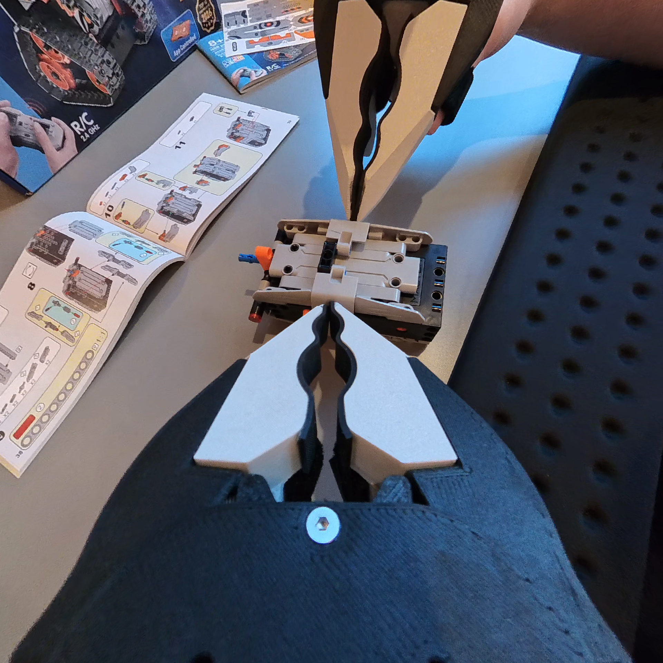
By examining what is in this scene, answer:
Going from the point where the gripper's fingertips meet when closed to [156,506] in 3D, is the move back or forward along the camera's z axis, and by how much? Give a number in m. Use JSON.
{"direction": "back", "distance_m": 0.096}

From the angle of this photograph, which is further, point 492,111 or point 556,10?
point 492,111

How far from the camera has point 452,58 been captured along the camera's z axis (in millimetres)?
132

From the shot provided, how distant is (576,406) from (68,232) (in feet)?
1.233

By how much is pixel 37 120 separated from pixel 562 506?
1.589 ft

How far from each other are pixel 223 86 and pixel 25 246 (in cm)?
26.0

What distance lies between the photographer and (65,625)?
4.3 centimetres

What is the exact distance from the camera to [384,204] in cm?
23.0

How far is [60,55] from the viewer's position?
25.0 cm

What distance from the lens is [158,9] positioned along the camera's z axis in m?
0.295

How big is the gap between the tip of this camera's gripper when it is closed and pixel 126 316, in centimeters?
15.8

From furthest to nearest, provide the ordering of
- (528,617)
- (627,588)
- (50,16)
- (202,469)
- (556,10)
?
(50,16) → (556,10) → (627,588) → (202,469) → (528,617)

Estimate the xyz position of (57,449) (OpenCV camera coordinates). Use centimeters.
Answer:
(-18.1, 7.8, 18.4)

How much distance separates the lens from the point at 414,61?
0.137m

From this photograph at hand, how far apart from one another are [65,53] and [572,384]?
0.474m

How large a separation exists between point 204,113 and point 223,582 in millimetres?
390

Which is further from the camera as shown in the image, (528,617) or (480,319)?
(480,319)

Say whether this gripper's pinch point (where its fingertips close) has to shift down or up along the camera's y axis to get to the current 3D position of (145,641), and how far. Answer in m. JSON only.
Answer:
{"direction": "down", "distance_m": 0.057}

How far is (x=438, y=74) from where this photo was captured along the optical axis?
13.5cm

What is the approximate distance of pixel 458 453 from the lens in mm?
66

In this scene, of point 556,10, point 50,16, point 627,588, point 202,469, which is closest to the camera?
point 202,469

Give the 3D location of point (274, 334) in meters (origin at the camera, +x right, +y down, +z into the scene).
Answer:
(-0.041, 0.002, 0.198)

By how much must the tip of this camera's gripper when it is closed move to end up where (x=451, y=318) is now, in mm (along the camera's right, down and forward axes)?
(83, 5, 37)

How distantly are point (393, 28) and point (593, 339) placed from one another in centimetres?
20.2

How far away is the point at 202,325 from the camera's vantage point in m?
0.207

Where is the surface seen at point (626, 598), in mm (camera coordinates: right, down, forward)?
(123, 111, 116)
